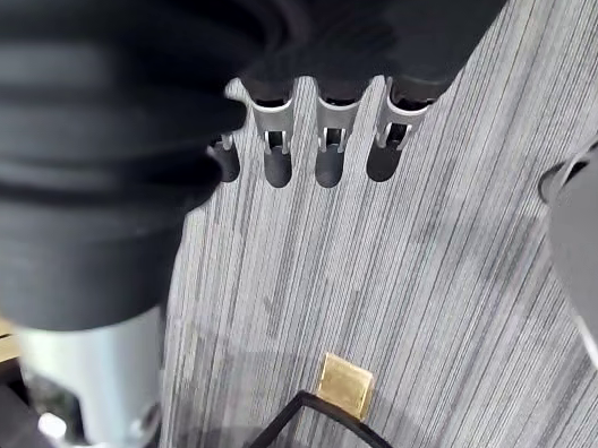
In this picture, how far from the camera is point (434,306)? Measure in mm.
601 mm

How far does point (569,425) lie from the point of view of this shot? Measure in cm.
53.3 cm

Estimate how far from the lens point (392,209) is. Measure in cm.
61.5 cm

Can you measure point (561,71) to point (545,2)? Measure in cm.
9.6 cm

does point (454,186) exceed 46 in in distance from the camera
no

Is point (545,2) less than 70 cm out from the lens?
yes

